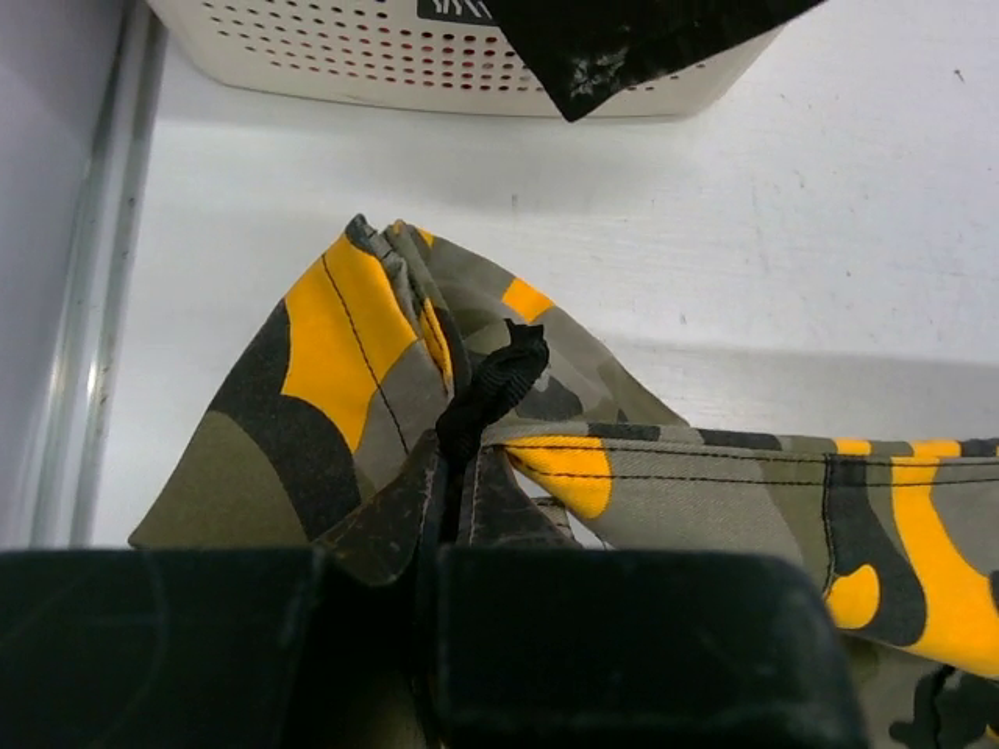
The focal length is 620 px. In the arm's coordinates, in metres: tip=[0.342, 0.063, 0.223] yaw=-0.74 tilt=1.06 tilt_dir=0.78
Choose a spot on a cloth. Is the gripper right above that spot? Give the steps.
Cloth: at (351, 367)
Spot straight below the gripper: (449, 472)
Offset right in the picture ≈ -0.031 m
Offset up in the picture ≈ 0.025 m
Picture right, in the arm's axes = (cos(yaw), sin(yaw)) = (cos(-0.74), sin(-0.74)) = (0.738, -0.674)
Picture up, in the arm's axes = (-sin(yaw), cos(yaw)) = (0.674, 0.738)
Move = offset right · picture right + offset up · picture up = -0.031 · (0.738, -0.674) + 0.025 · (0.674, 0.738) = (-0.006, 0.039) m
New position = tip + move = (0.342, 0.063) + (-0.006, 0.039) = (0.336, 0.102) m
Distance to move = √((-0.006)² + 0.039²) = 0.039 m
Lined up (within 0.02 m)? 0.039 ≥ 0.02, so no
